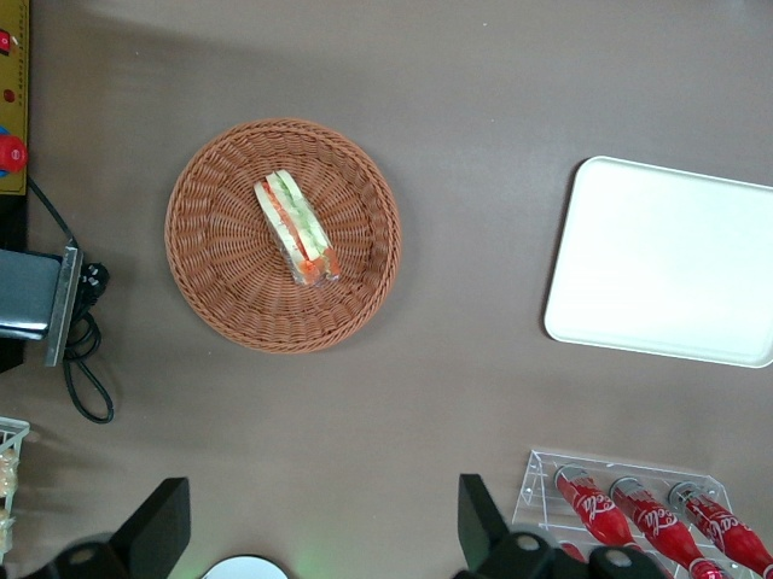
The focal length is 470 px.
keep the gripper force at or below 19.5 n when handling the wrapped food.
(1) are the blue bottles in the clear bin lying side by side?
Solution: the bottles lie side by side, but they're red, not blue.
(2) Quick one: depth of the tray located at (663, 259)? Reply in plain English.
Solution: Along the camera's viewing axis, the tray located at (663, 259) is 67.7 centimeters out.
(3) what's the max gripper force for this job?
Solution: 19.5 n
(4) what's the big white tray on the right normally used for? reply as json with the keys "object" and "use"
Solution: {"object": "white tray", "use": "holding or carrying items"}
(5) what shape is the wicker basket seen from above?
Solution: round
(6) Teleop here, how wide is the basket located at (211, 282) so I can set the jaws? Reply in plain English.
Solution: The basket located at (211, 282) has a width of 29.3 centimeters.
